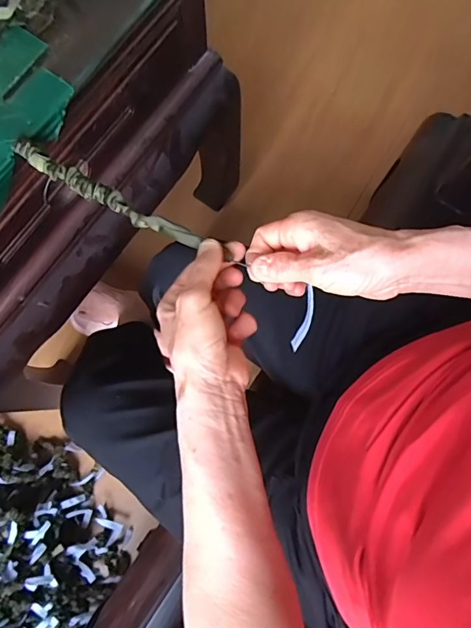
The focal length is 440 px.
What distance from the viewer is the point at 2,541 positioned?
2.512ft

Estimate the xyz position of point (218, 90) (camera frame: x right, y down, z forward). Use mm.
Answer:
(-24, -318, 629)

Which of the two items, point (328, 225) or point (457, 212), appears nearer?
point (328, 225)

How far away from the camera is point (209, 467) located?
28.3cm

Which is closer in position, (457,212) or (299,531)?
(299,531)

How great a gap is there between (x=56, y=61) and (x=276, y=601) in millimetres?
472

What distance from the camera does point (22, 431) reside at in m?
0.908

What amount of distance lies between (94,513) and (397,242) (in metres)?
0.837

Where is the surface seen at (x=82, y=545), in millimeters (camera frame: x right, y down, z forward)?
(-290, 439, 840)

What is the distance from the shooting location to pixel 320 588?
1.305 ft

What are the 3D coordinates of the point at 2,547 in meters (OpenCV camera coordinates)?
(-0.399, 0.400, 0.761)

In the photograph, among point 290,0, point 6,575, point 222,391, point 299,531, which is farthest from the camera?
point 290,0

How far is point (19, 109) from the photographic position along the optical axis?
40.1cm

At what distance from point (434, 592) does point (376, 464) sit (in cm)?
13.6

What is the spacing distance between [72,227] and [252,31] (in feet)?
2.980

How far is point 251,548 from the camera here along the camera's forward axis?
27.3 centimetres

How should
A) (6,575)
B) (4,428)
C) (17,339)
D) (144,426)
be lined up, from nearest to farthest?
(144,426), (17,339), (6,575), (4,428)

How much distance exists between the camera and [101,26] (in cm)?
41.9

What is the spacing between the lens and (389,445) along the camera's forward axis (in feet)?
1.058

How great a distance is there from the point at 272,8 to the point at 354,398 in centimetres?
114.9

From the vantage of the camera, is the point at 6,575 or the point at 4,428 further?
the point at 4,428

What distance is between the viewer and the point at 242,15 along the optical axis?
1130 mm

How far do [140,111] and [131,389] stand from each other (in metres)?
0.333
